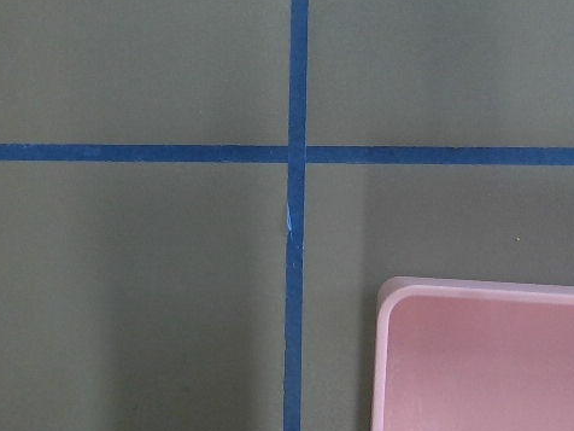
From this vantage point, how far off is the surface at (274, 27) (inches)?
12.7 in.
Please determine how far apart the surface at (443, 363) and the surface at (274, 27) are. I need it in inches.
8.5 in.
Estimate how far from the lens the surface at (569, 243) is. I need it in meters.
0.313 m.
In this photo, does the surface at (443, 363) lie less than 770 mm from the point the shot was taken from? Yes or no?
Yes.
